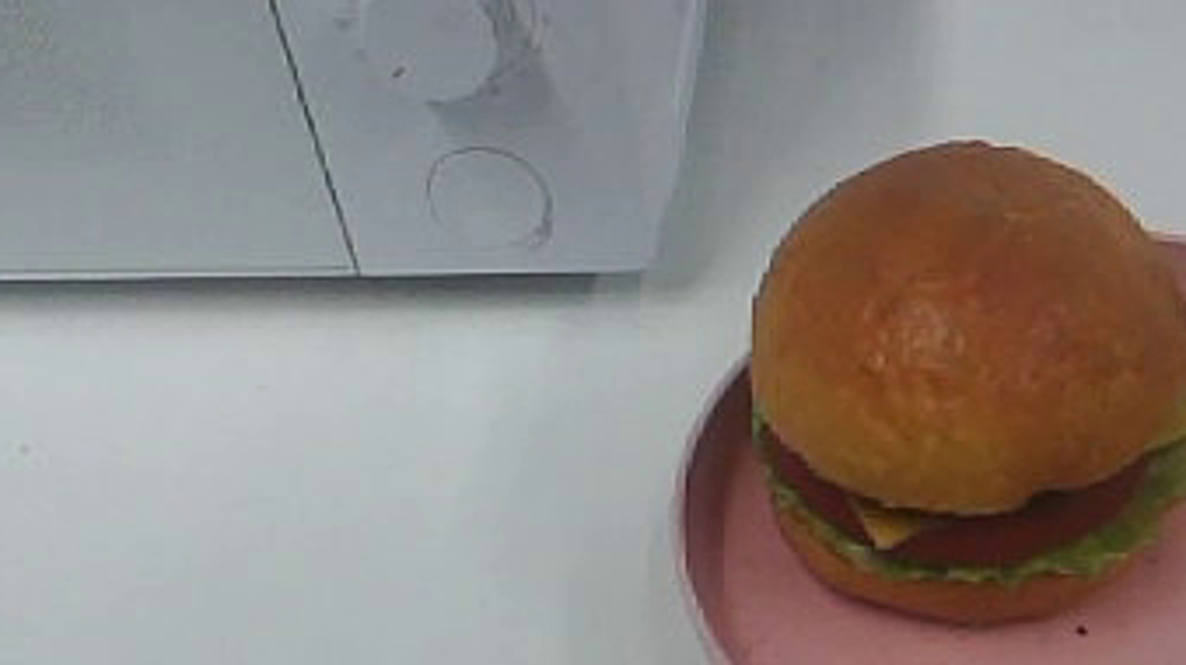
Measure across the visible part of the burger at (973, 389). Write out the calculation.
Actual size ~ 11.7 cm
Edges: (925, 147), (1019, 618)
Size in the image = sqrt((1019 - 925)**2 + (618 - 147)**2) = 480 px
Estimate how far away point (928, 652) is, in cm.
44.0
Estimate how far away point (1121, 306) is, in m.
0.39
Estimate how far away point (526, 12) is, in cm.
45.3
